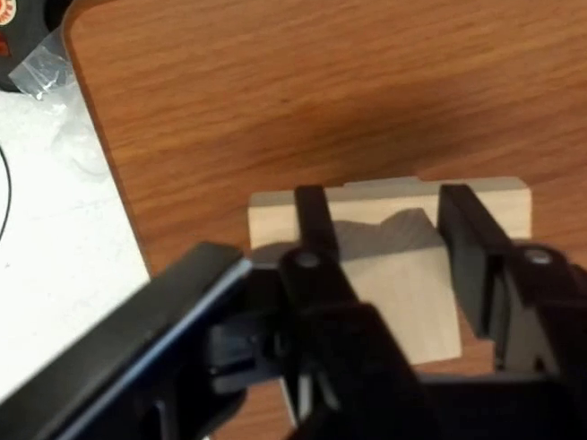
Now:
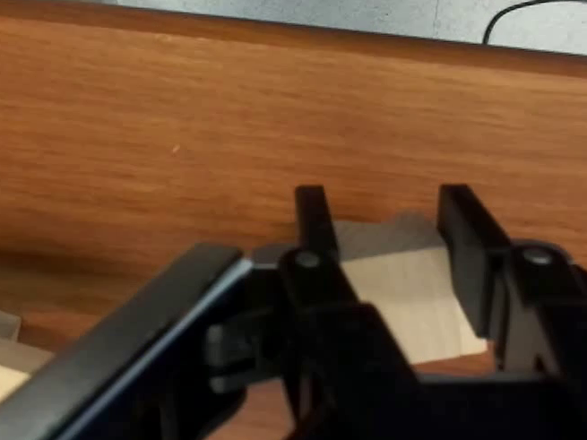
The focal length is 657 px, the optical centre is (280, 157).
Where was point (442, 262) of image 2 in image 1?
moved
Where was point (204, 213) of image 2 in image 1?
[543, 31]
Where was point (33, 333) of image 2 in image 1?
hidden
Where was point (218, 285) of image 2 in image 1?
on the gripper
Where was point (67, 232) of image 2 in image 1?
[432, 92]
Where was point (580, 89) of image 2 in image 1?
out of view
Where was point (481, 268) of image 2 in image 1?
on the gripper
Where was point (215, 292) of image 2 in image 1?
on the gripper
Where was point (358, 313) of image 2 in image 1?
on the gripper
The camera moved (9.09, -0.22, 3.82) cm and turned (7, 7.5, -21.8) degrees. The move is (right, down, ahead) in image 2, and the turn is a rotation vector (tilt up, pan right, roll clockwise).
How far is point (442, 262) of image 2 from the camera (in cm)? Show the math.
Same point in image 1: it moved, so can't triangulate
Estimated depth ≈ 15.9 cm
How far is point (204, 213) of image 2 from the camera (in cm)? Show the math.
Same point in image 1: (543, 31)
Lens distortion: small
With the camera's turn undone = (543, 31) rotated by (-7, -7.5, 21.8) degrees = (459, 200)
Parallax in x = 459 - 204 = 255 px
Pixels from centre = 459 - 280 = 179 px
Depth = (focal length * move right - pixels from centre * move ahead) / parallax = (657 * 9.09 - 179 * 3.82) / 255 = (5972.13 - 683.78) / 255 = 5288.35 / 255 = 20.7 cm
